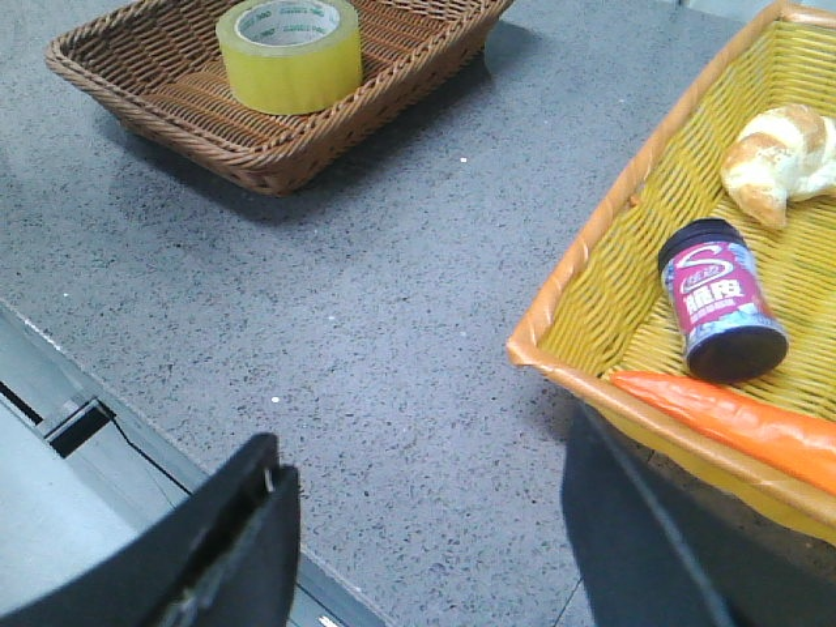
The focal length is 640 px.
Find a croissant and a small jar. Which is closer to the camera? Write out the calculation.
Croissant: pixel (779, 162), depth ≈ 40.3 cm
Small jar: pixel (736, 342), depth ≈ 31.6 cm
Depths: 31.6 < 40.3
Closer: small jar
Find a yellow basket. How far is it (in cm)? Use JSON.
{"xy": [598, 319], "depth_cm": 33.9}
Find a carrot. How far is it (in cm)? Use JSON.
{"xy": [797, 443], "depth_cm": 28.5}
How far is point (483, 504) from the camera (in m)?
0.311
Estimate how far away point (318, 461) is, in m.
0.328
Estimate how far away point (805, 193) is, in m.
0.418
